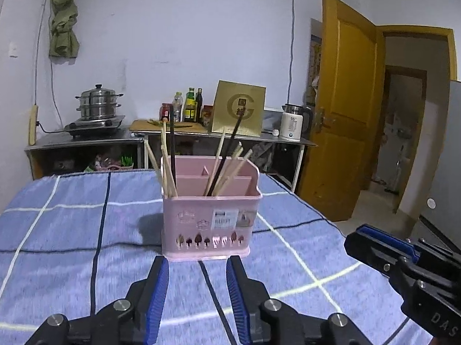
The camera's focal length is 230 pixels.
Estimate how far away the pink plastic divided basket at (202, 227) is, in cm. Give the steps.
Actual span ≈ 13.8 cm
Opposite edges: (163, 207), (257, 210)
Span in pixels = √((257 - 163)² + (210 - 207)²) = 94 px
Depth = focal length × actual span / span in pixels = 230 × 13.8 / 94 = 33.8 cm
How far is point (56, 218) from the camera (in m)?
0.409
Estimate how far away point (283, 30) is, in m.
1.338
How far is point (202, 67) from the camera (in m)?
1.439
